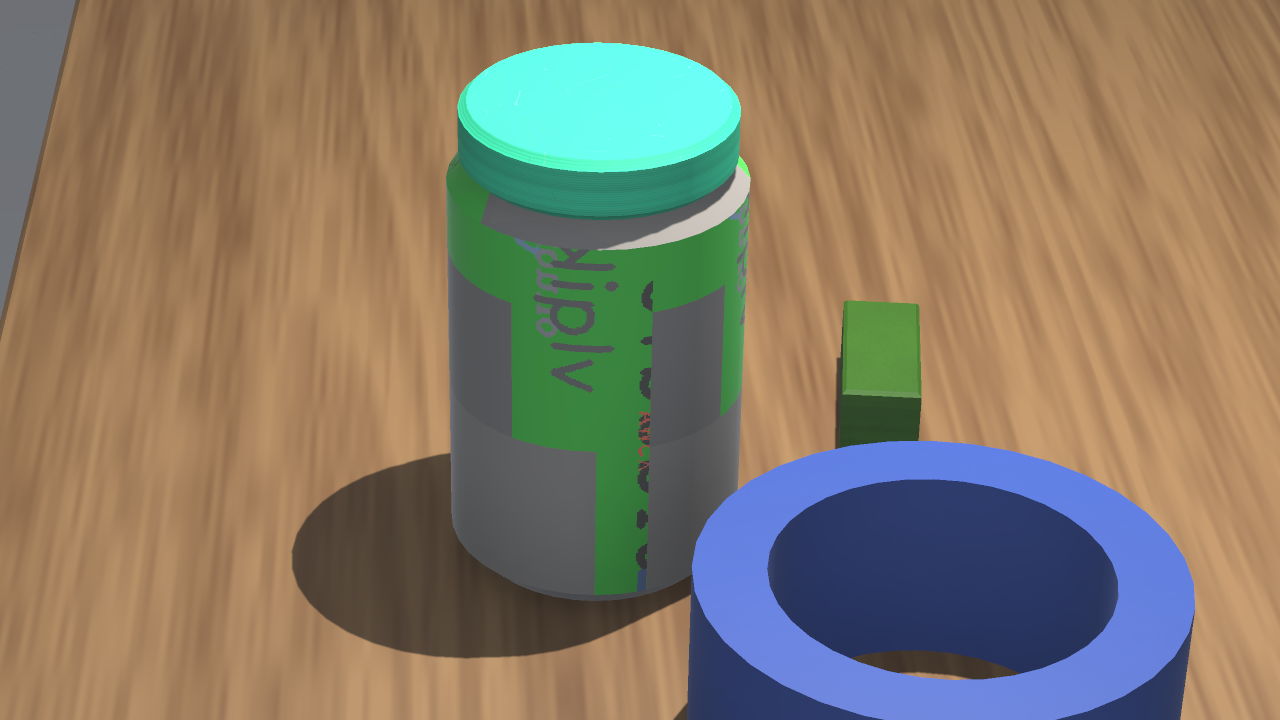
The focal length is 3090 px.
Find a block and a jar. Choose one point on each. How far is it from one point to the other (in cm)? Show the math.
Block: at (879, 373), depth: about 79.6 cm
Jar: at (595, 316), depth: about 69.4 cm
Gap across the image: about 7.3 cm
Depth gap = 79.6 - 69.4 = 10.2 cm
Total distance = sqrt(gap across the image^2 + depth gap^2) = sqrt(7.3^2 + 10.2^2) = 12.5 cm
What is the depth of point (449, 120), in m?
0.96
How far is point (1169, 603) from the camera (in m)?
0.66
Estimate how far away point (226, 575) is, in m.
0.75
